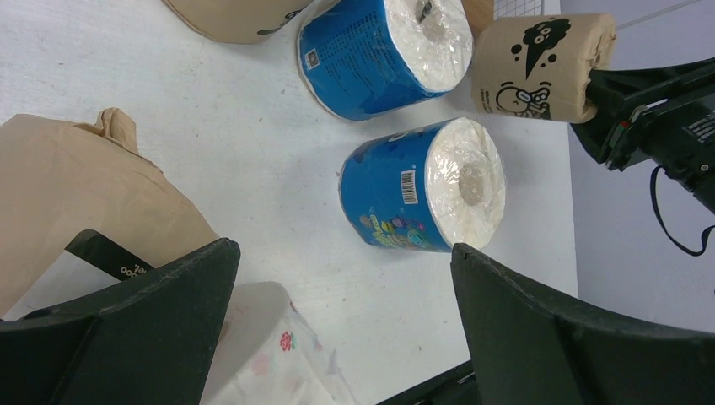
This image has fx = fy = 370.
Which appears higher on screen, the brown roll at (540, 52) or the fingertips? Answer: the brown roll at (540, 52)
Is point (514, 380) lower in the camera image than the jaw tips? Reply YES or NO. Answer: YES
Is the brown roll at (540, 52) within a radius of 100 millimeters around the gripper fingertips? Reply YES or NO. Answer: NO
